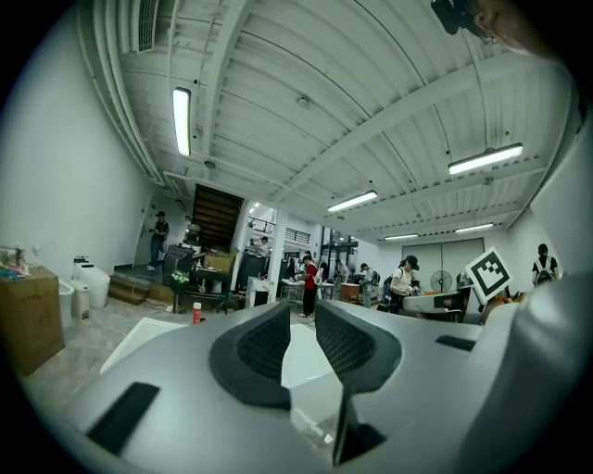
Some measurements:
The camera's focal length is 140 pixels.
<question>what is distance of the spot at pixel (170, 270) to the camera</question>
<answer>About 2.15m</answer>
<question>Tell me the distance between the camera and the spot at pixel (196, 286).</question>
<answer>About 2.34m</answer>
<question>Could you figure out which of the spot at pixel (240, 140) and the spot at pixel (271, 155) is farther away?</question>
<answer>The spot at pixel (271, 155)</answer>
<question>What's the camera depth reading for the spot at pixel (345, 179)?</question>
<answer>About 2.45m</answer>
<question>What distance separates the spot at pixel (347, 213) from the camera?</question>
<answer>About 3.80m</answer>
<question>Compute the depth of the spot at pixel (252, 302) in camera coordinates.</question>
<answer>About 2.51m</answer>
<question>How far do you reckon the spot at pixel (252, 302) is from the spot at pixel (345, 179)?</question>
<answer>About 2.94m</answer>
